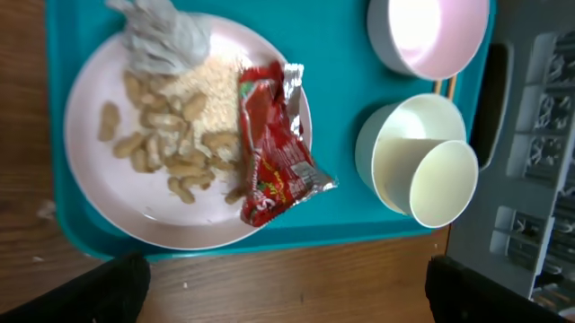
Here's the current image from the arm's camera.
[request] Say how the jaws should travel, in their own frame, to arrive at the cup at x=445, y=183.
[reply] 142 millimetres to the right, 61 millimetres down, 158 millimetres forward
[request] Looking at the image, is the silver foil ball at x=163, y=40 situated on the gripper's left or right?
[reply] left
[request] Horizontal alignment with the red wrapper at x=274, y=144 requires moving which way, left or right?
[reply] left
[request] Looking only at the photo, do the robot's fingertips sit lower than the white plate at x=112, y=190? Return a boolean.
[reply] true
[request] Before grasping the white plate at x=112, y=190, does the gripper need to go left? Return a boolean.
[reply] true
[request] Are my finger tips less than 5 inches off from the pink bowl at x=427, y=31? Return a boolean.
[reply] false
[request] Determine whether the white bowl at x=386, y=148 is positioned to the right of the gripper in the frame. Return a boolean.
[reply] true
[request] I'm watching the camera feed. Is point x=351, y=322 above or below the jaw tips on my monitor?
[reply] below
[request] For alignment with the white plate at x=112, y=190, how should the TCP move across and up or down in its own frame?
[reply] 136 millimetres to the left, 47 millimetres down
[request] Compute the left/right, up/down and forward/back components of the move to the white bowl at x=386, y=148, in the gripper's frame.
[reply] 92 millimetres to the right, 36 millimetres down, 180 millimetres forward
